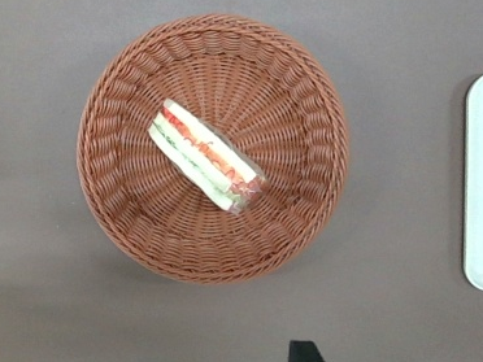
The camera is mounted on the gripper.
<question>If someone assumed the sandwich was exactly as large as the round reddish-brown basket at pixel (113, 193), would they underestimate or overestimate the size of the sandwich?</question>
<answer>overestimate</answer>
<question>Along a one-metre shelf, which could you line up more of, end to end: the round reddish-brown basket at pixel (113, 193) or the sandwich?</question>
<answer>the sandwich</answer>
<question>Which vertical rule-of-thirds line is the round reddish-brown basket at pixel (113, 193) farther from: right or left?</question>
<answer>right</answer>
